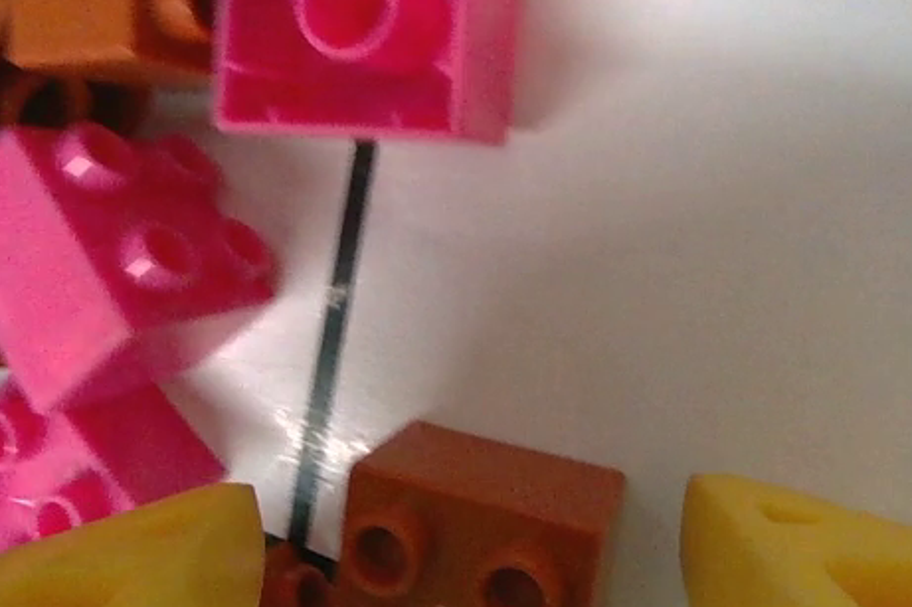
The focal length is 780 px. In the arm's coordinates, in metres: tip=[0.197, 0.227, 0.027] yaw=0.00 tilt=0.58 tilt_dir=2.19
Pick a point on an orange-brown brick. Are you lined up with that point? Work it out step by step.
Orange-brown brick: at (471, 562)
Where the gripper would land: (467, 522)
Gap right in the picture ≈ 0.002 m
Gap up in the picture ≈ -0.002 m
Picture right, in the arm's axes = (cos(yaw), sin(yaw)) = (cos(0.00), sin(0.00)) = (1.000, 0.000)
Picture up, in the arm's axes = (-sin(yaw), cos(yaw)) = (0.000, 1.000)
Move = gap right × picture right + gap up × picture up = 0.002 × (1.000, 0.000) + (-0.002) × (0.000, 1.000) = (0.002, -0.002) m
Goal = tip + move = (0.197, 0.227) + (0.002, -0.002) = (0.199, 0.225) m
Distance to move = √(0.002² + (-0.002)²) = 0.003 m
Lined up (within 0.02 m)? 0.003 < 0.02, so yes
